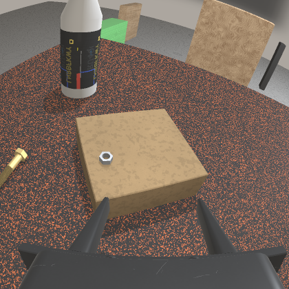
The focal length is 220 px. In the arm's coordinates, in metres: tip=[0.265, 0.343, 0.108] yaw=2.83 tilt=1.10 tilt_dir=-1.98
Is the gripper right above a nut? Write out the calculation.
Nut: at (105, 155)
Spot straight below the gripper: (141, 232)
Offset right in the image ≈ -0.038 m
Offset up in the image ≈ 0.047 m
Image right, in the arm's axes = (cos(yaw), sin(yaw)) = (cos(2.83), sin(2.83)) = (-0.952, 0.307)
Image up, in the arm's axes = (-sin(yaw), cos(yaw)) = (-0.307, -0.952)
Move = offset right * image right + offset up * image up = -0.038 * (-0.952, 0.307) + 0.047 * (-0.307, -0.952) = (0.022, -0.056) m
Target = tip + move = (0.265, 0.343) + (0.022, -0.056) = (0.287, 0.287) m
Distance to move = sqrt(0.022^2 + (-0.056)^2) = 0.060 m
Lined up (within 0.02 m)? 0.060 >= 0.02, so no
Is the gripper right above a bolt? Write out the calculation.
Bolt: at (10, 167)
Spot straight below the gripper: (141, 232)
Offset right in the image ≈ -0.131 m
Offset up in the image ≈ 0.039 m
Image right, in the arm's axes = (cos(yaw), sin(yaw)) = (cos(2.83), sin(2.83)) = (-0.952, 0.307)
Image up, in the arm's axes = (-sin(yaw), cos(yaw)) = (-0.307, -0.952)
Move = offset right * image right + offset up * image up = -0.131 * (-0.952, 0.307) + 0.039 * (-0.307, -0.952) = (0.113, -0.077) m
Target = tip + move = (0.265, 0.343) + (0.113, -0.077) = (0.378, 0.266) m
Distance to move = sqrt(0.113^2 + (-0.077)^2) = 0.137 m
Lined up (within 0.02 m)? 0.137 >= 0.02, so no
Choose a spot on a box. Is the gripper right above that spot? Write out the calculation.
Box: at (137, 161)
Spot straight below the gripper: (141, 232)
Offset right in the image ≈ -0.011 m
Offset up in the image ≈ 0.048 m
Image right, in the arm's axes = (cos(yaw), sin(yaw)) = (cos(2.83), sin(2.83)) = (-0.952, 0.307)
Image up, in the arm's axes = (-sin(yaw), cos(yaw)) = (-0.307, -0.952)
Move = offset right * image right + offset up * image up = -0.011 * (-0.952, 0.307) + 0.048 * (-0.307, -0.952) = (-0.004, -0.049) m
Target = tip + move = (0.265, 0.343) + (-0.004, -0.049) = (0.261, 0.294) m
Distance to move = sqrt((-0.004)^2 + (-0.049)^2) = 0.049 m
Lined up (within 0.02 m)? 0.049 >= 0.02, so no
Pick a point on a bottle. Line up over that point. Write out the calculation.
Bottle: at (81, 41)
Spot straight below the gripper: (141, 232)
Offset right in the image ≈ -0.095 m
Offset up in the image ≈ 0.175 m
Image right, in the arm's axes = (cos(yaw), sin(yaw)) = (cos(2.83), sin(2.83)) = (-0.952, 0.307)
Image up, in the arm's axes = (-sin(yaw), cos(yaw)) = (-0.307, -0.952)
Move = offset right * image right + offset up * image up = -0.095 * (-0.952, 0.307) + 0.175 * (-0.307, -0.952) = (0.037, -0.196) m
Target = tip + move = (0.265, 0.343) + (0.037, -0.196) = (0.302, 0.147) m
Distance to move = sqrt(0.037^2 + (-0.196)^2) = 0.199 m
Lined up to begin with (within 0.02 m)? 0.199 >= 0.02, so no
